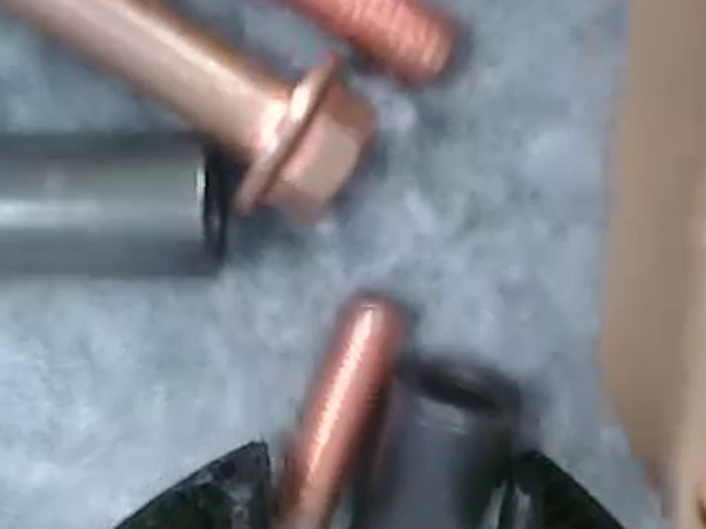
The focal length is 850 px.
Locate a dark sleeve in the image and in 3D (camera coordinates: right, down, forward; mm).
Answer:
(428, 471), at (10, 29, 115)

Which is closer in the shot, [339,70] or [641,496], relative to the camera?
[339,70]

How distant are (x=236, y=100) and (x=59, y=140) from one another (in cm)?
2.4

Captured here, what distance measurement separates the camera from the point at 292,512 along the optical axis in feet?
0.40

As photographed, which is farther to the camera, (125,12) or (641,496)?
(641,496)

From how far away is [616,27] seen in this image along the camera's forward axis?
0.11 m

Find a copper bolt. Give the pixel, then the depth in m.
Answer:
(330, 432), 0.118 m

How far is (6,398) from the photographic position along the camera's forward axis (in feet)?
0.40

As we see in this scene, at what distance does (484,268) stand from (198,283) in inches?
1.57

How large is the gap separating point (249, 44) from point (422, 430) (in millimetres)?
55

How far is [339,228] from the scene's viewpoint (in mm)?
116

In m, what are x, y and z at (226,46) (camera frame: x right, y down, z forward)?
(-0.015, -0.026, 0.103)

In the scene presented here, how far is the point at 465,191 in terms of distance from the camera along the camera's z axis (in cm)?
11.5

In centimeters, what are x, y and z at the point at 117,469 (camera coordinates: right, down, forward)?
(-3.6, 3.1, 12.7)

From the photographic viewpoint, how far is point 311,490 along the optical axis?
0.394 ft

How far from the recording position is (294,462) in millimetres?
121

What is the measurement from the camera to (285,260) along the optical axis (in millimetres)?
117
